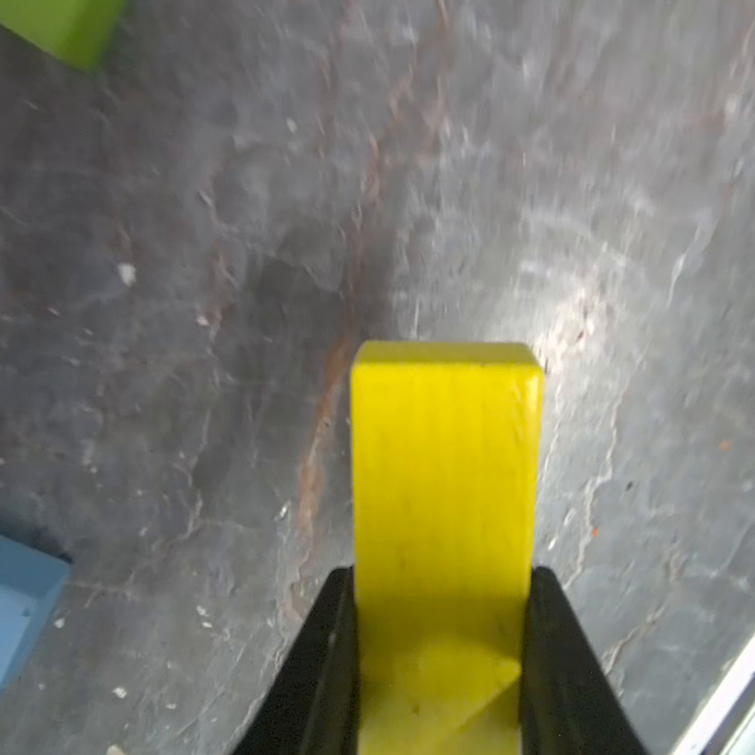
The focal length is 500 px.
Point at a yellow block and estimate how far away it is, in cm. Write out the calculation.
Pixel: (444, 400)
Opposite edges: (355, 559), (531, 559)
Size in pixels = 531 − 355 = 176 px
True size ≈ 2.9 cm
Distance from the camera = focal length × true size / size in pixels = 500 × 2.9 / 176 = 8.2 cm
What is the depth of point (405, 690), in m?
0.086
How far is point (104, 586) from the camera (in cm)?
13.5
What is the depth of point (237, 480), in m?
0.136
